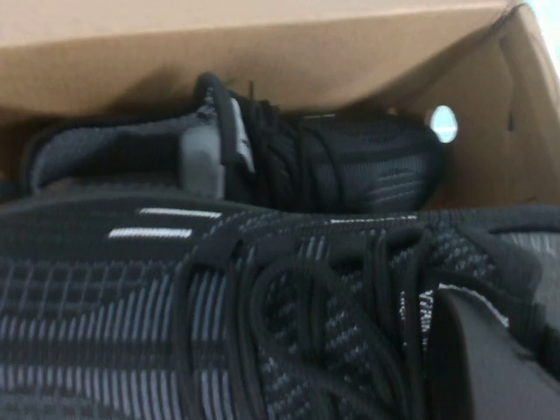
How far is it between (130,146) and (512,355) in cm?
22.6

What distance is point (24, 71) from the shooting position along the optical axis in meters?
0.218

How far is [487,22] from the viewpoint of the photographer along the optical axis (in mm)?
267

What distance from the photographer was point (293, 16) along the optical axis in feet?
0.758

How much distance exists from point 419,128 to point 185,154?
14.2 cm

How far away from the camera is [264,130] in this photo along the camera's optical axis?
0.248m

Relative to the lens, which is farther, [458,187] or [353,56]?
[458,187]

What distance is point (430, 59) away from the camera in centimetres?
29.4

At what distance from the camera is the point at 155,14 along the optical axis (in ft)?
0.713

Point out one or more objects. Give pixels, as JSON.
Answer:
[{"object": "held sneaker", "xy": [175, 316]}]

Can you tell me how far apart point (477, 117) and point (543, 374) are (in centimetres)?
25.3

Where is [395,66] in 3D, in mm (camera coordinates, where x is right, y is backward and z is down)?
(67, -297, -84)

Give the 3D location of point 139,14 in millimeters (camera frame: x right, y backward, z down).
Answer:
(-55, -216, -82)

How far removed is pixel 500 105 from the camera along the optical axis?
0.281 meters

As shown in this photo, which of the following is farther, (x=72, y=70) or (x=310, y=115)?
(x=310, y=115)

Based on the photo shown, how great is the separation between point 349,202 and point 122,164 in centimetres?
12.2

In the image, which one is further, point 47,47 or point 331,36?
point 331,36

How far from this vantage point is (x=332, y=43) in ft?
0.831
